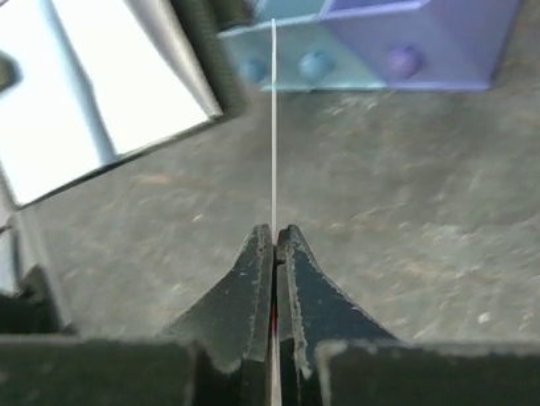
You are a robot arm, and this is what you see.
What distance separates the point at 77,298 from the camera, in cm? 57.4 cm
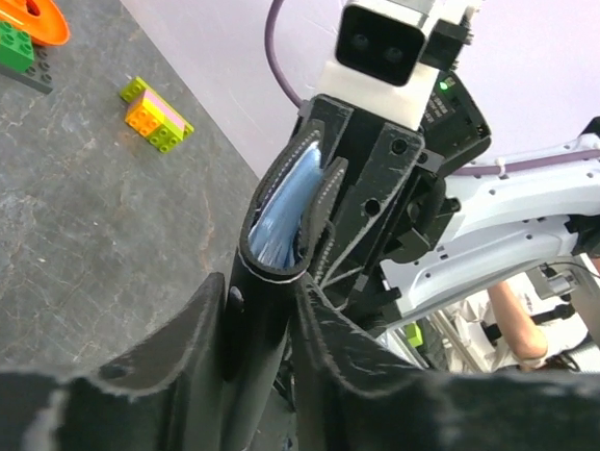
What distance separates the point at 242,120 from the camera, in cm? 76.0 cm
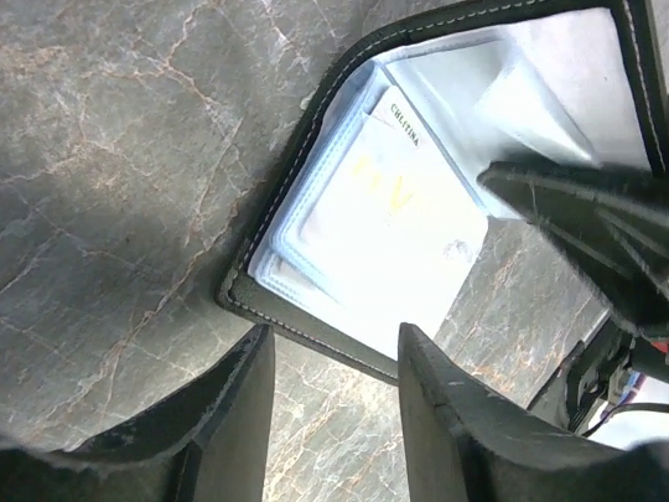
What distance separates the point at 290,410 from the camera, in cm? 18.5 cm
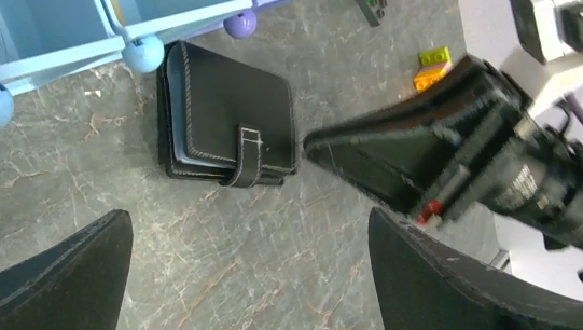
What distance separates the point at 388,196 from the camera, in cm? 31.0 cm
